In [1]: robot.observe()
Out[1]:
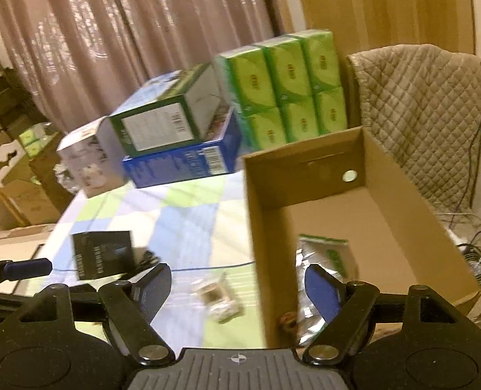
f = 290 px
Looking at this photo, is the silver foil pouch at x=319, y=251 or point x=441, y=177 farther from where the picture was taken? Point x=441, y=177
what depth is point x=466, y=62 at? Approx. 53.5cm
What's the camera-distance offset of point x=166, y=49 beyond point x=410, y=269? Approx. 110.3cm
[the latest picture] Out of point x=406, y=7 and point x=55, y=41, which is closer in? Point x=406, y=7
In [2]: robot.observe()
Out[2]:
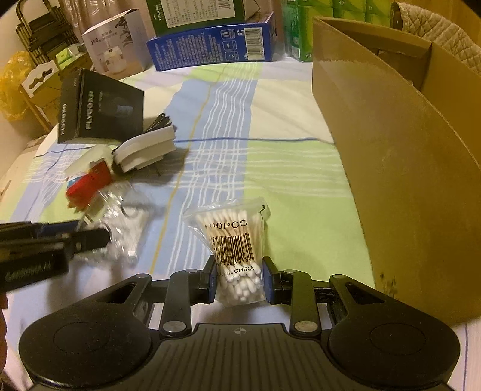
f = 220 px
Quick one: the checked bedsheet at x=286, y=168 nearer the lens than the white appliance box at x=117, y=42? Yes
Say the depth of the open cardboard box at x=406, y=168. Approx. 10.0cm
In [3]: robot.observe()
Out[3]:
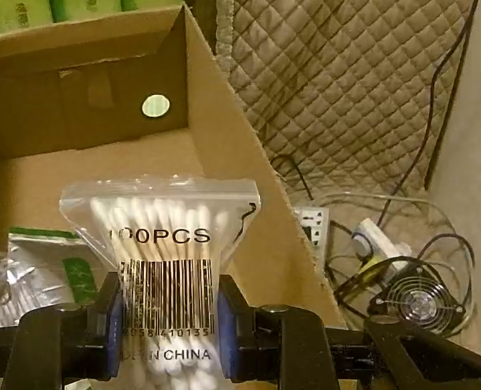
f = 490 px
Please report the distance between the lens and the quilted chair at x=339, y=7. Approx. 65.5cm
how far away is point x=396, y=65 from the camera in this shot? Approx. 72.6cm
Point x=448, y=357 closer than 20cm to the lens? Yes
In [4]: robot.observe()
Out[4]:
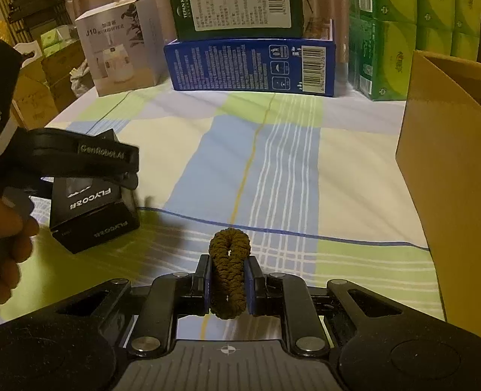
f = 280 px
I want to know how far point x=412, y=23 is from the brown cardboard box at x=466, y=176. Approx. 30.7cm
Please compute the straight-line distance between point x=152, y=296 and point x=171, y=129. Approx. 32.9cm
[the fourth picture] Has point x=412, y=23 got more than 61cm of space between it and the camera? No
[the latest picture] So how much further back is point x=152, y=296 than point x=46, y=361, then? Approx. 3.6cm
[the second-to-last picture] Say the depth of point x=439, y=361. Approx. 7.8cm
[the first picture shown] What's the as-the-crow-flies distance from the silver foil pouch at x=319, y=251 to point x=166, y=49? Approx. 150.4cm
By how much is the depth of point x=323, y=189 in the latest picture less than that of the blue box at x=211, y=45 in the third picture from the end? 11.8cm
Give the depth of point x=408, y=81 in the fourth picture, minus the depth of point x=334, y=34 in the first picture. -24.4cm
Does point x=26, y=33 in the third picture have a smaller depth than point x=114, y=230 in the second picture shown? No
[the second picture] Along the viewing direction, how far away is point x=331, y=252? Approx. 17.4cm
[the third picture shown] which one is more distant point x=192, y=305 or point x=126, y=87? Point x=126, y=87
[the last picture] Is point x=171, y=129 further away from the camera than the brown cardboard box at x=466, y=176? Yes
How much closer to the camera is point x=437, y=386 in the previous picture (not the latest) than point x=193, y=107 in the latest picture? 34.7cm
